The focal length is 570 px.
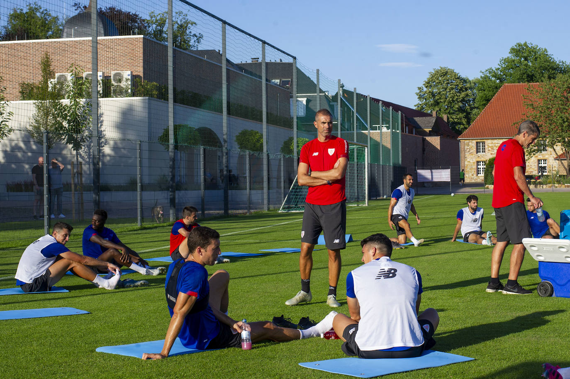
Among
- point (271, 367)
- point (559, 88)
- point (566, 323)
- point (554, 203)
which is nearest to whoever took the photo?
point (271, 367)

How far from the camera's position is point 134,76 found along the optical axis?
1747cm

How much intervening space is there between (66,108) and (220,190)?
618 cm

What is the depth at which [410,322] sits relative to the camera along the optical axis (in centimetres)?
420

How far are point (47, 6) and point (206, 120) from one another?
725 centimetres

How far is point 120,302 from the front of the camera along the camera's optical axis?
273 inches

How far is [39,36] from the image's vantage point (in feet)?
49.9

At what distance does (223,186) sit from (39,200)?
9.04 metres

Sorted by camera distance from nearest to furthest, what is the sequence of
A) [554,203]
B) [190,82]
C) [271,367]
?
[271,367] < [190,82] < [554,203]

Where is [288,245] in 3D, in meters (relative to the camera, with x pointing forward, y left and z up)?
(13.02, -0.09, -1.27)

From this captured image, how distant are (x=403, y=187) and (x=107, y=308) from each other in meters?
8.33

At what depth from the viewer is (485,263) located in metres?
9.59

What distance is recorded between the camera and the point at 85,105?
16.8 m

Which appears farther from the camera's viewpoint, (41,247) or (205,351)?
(41,247)

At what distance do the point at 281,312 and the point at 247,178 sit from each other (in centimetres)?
1773

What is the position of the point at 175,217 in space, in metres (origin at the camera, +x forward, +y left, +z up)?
(18.75, 3.60, -0.91)

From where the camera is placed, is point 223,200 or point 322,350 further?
point 223,200

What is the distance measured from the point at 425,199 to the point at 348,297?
111 feet

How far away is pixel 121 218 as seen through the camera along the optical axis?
16891 millimetres

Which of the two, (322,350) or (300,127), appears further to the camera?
(300,127)

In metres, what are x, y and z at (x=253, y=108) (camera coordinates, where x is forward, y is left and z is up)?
(24.44, 1.36, 3.45)

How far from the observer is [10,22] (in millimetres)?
13719

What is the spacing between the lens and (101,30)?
639 inches
